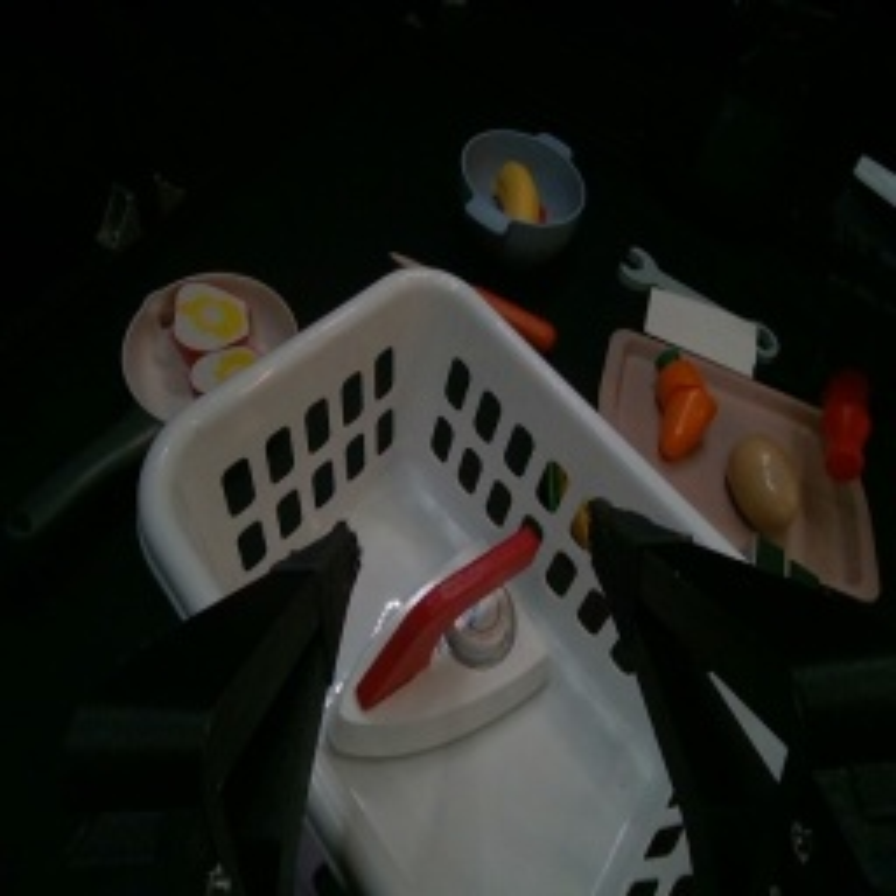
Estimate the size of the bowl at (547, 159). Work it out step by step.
True span ~ 12.4 cm
Edge pixels: (525, 134), (525, 264)
Span in pixels = 264 - 134 = 130 px
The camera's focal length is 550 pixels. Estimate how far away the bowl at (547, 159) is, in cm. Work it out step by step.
Distance from the camera = focal length * true span / span in pixels = 550 * 12.4 / 130 = 52.5 cm
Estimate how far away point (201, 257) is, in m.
0.497
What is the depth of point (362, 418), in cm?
35.5
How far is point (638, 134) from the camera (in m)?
0.704
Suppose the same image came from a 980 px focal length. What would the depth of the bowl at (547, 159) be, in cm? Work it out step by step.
Distance from the camera = focal length * true span / span in pixels = 980 * 12.4 / 130 = 93.5 cm
